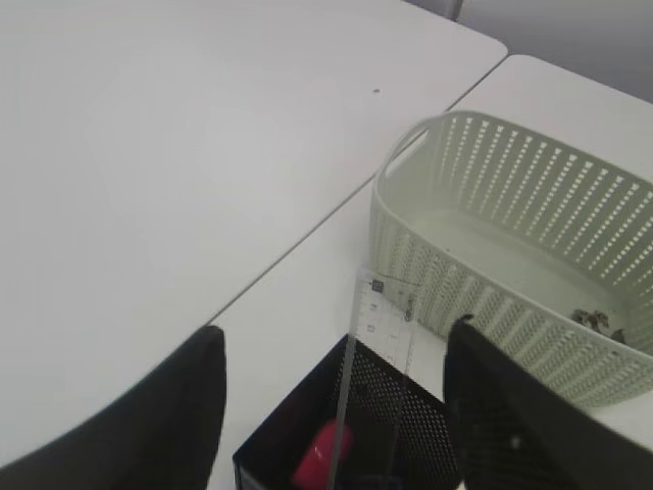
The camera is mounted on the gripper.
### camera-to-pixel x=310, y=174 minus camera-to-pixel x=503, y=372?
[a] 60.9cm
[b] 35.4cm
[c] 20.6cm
b

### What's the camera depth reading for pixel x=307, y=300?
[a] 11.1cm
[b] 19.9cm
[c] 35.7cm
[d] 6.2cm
c

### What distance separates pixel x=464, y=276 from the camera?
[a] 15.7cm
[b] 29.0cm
b

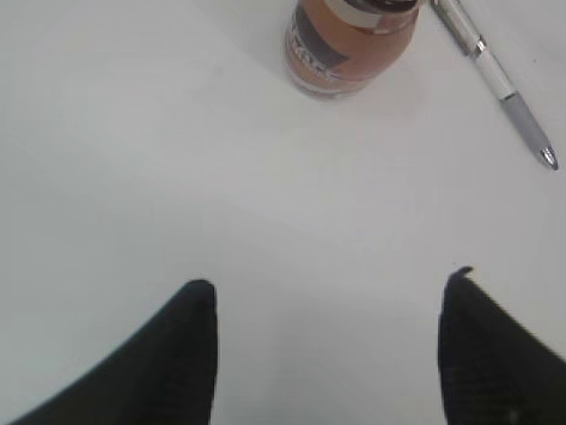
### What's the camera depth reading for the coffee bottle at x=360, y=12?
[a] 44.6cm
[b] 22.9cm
b

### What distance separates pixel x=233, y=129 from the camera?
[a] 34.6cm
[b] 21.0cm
a

